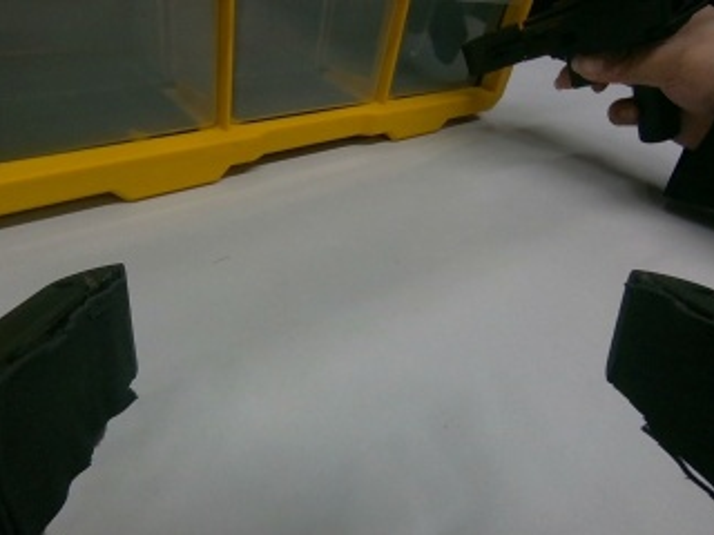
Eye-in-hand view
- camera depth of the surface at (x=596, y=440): 7.0 inches.
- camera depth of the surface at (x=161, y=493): 5.2 inches.
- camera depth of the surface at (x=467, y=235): 10.6 inches.
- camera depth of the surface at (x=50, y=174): 7.9 inches.
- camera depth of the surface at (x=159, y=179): 9.3 inches.
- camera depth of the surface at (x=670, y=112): 12.8 inches.
